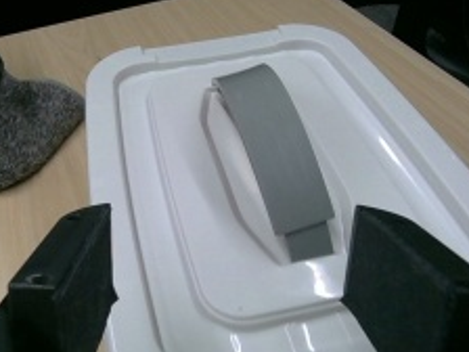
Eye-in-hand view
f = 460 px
Operator: The grey arched handle — how wide is it in reality? Reply in plain English.
Robot: Something like 2.4cm.
Operator: Compute the depth of the grey arched handle in camera coordinates. Reply in plain English.
Robot: It's about 19.0cm away.
Operator: Figure out the length of the grey arched handle. Reply in plain English.
Robot: close to 8.7cm
